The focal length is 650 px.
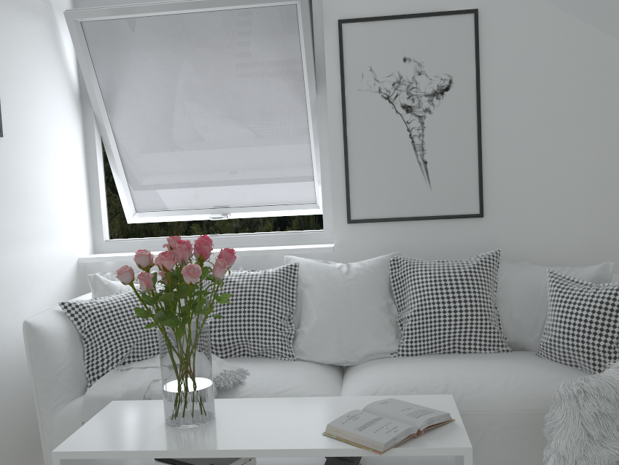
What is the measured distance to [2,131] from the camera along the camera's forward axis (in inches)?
114

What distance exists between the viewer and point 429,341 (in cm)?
289

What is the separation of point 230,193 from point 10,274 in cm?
147

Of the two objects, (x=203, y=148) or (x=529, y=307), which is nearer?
(x=529, y=307)

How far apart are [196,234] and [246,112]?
4.53 meters

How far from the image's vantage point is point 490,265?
9.94ft

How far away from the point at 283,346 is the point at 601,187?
1848 mm

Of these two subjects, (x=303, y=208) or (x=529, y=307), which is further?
(x=303, y=208)

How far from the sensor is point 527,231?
342 cm

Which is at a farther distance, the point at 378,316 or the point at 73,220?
the point at 73,220

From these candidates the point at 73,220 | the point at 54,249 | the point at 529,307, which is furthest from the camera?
the point at 73,220

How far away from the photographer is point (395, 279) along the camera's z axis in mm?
3105

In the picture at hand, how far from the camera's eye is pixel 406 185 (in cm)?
346

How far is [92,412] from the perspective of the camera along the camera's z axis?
256 cm

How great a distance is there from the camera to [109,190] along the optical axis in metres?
8.14

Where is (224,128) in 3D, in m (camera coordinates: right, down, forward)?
(-0.49, -0.60, 3.79)

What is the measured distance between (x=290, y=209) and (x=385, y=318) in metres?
1.28

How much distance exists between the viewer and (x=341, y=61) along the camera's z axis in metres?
3.44

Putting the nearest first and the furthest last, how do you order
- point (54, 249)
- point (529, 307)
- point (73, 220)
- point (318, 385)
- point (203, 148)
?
1. point (318, 385)
2. point (529, 307)
3. point (54, 249)
4. point (73, 220)
5. point (203, 148)

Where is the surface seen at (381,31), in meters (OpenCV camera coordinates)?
(0.38, -1.05, 3.41)

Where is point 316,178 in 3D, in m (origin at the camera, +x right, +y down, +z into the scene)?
(0.04, -0.33, 3.91)

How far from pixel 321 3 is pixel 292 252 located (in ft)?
4.51

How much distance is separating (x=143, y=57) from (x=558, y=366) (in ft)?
8.61
